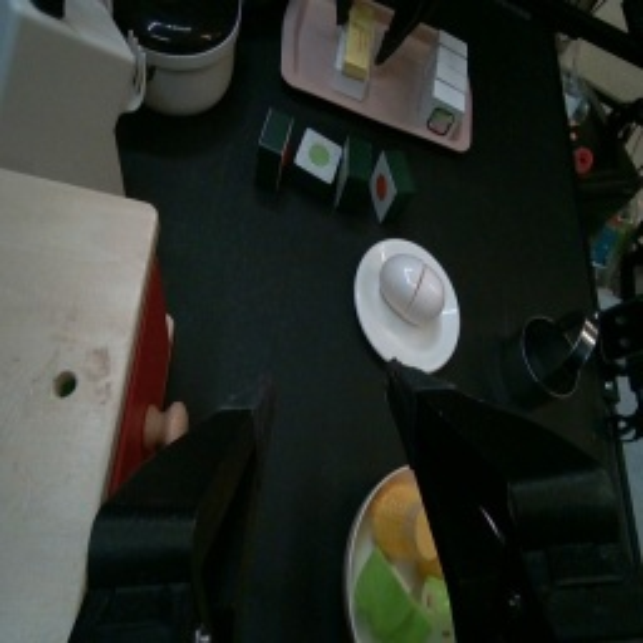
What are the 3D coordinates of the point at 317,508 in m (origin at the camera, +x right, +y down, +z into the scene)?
(-0.004, 0.101, 0.287)

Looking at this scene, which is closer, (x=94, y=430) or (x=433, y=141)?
(x=94, y=430)

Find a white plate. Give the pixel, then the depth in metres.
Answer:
(365, 272), 0.350 metres

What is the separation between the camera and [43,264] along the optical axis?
0.170m

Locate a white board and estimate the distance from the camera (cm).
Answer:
(66, 327), 16.4 cm

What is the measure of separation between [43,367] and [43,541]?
0.050m

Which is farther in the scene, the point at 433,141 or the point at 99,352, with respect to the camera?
the point at 433,141

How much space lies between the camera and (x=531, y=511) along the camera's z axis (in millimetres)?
71

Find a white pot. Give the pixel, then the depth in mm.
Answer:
[177,38], 319 mm

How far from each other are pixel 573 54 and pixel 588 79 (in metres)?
0.077

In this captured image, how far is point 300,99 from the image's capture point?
1.343ft

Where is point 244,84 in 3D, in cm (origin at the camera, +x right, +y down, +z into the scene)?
(-7.9, -18.3, 39.7)

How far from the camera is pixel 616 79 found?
0.876m

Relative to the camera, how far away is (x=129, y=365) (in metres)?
0.167

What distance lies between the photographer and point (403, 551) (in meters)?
0.246

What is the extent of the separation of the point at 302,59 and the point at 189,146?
15.5 cm

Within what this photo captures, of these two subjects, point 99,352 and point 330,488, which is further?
point 330,488

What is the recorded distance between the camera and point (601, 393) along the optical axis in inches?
15.03

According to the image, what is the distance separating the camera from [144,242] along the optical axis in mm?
186

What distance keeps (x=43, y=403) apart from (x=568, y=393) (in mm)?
357
